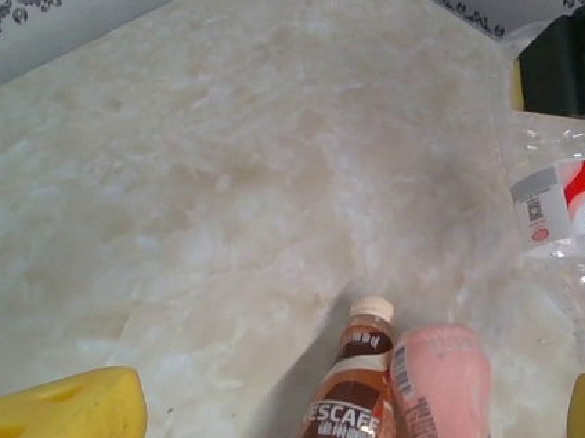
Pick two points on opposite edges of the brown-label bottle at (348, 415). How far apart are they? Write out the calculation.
True size ~ 5.1 cm
Endpoints: (310, 408), (394, 424)
Apparent size = sqrt((394 - 310)**2 + (424 - 408)**2) = 86 px
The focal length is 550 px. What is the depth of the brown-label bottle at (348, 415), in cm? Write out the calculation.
Distance = focal length * true size / apparent size = 550 * 5.1 / 86 = 32.6 cm
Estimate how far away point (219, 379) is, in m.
0.370
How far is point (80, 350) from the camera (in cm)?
36.6
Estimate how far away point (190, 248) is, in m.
0.422
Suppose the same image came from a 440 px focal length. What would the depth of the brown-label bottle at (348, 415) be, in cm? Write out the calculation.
Distance = focal length * true size / apparent size = 440 * 5.1 / 86 = 26.1 cm
